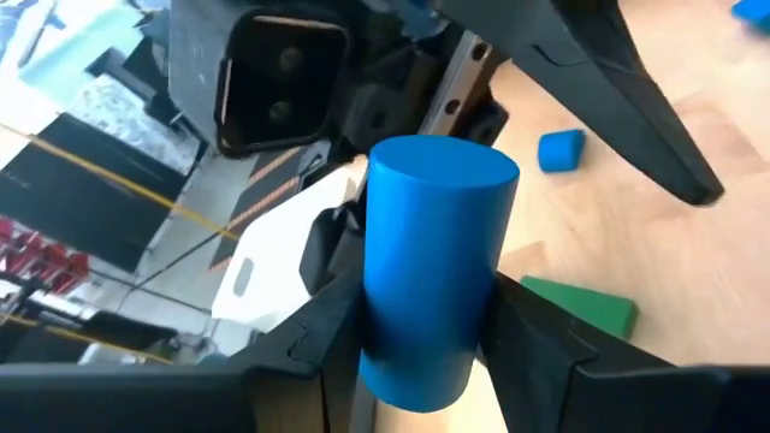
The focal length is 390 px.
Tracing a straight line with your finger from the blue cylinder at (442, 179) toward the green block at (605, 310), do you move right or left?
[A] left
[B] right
B
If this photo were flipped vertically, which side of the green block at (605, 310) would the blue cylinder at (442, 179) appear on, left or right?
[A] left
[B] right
A
